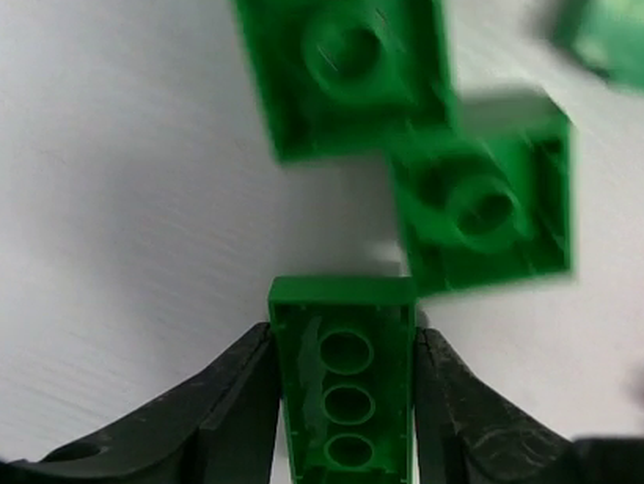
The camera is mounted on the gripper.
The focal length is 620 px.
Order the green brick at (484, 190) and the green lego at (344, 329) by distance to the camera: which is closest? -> That would be the green brick.
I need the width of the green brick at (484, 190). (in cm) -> It's about 3.0 cm across.
